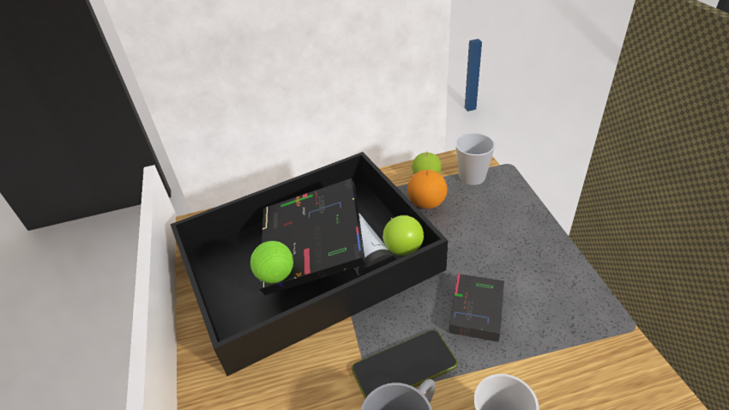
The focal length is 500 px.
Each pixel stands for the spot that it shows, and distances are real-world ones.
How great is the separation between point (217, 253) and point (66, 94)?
1219 millimetres

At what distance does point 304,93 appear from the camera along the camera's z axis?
3.920 ft

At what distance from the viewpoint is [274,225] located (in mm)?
912

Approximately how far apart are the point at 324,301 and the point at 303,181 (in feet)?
1.00

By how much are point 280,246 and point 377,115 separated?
1.987 ft

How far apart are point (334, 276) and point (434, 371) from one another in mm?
247

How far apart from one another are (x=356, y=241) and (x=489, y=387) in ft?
0.99

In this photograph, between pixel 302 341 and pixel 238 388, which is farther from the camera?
pixel 302 341

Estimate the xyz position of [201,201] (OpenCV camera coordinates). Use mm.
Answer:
(-428, -8, 1306)

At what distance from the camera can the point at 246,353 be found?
74.7 centimetres

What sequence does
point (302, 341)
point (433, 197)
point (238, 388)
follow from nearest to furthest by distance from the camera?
point (238, 388) → point (302, 341) → point (433, 197)

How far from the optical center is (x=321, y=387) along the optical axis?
733 mm

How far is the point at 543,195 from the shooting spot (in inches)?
78.29

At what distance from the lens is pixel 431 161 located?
1.03 metres

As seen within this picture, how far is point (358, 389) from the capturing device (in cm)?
72.6

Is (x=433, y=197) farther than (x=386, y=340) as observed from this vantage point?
Yes

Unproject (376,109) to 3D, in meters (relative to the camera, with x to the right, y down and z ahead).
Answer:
(0.032, -0.245, 1.280)

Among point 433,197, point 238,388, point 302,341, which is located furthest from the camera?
point 433,197

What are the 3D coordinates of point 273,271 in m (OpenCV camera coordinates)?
(-0.142, 0.103, 0.777)

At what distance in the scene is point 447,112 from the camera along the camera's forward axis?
2.49 m

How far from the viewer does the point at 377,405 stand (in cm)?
65.6

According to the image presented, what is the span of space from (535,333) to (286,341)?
0.39 metres
